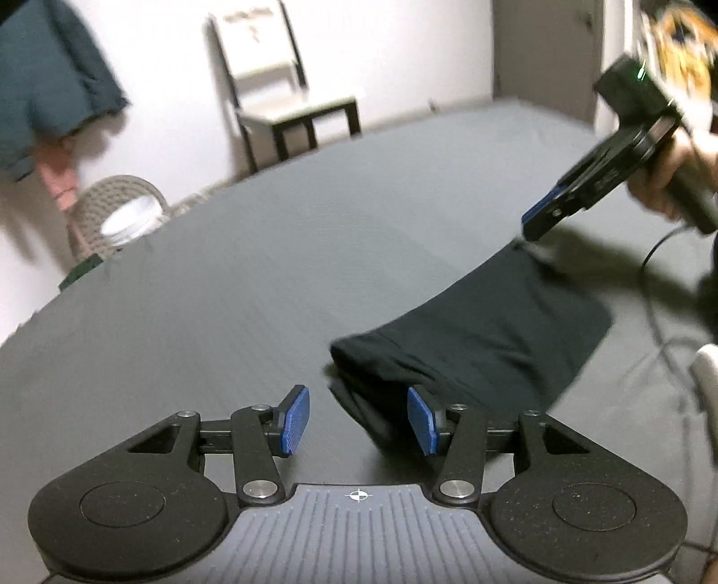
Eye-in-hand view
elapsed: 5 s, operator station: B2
> For this image, is the point at (395,85) less than 200 inches away from the camera? (Y/N)
Y
> Which is further into the scene, the folded black garment @ (485,346) or the point at (570,88)?
the point at (570,88)
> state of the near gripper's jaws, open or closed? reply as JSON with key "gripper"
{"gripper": "open"}
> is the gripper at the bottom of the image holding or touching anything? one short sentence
It isn't visibly holding anything, though the black fabric is right by its right finger and I can't tell if they touch.
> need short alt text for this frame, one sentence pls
A piece of black fabric lies on a grey surface in front of a gripper, with a second hand-held gripper at the right and a chair against the wall behind.
> Estimate depth: the point at (163,133).
44.7 inches
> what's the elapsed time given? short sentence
The elapsed time is 5 s.
> Need depth of the grey bed sheet @ (269,270) from the camera.
11.7 inches
